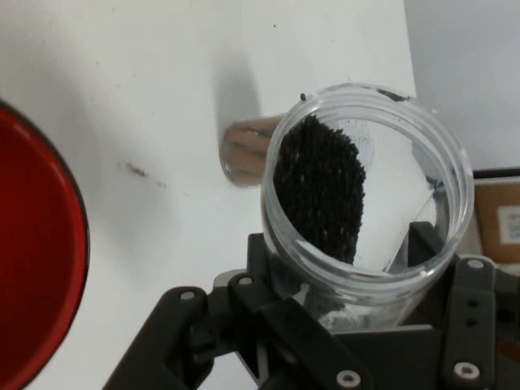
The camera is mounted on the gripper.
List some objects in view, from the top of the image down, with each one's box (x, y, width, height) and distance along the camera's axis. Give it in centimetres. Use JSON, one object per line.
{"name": "red bowl", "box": [0, 102, 89, 288], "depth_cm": 26.3}
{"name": "brown cardboard box", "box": [475, 182, 45, 82], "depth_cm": 128.5}

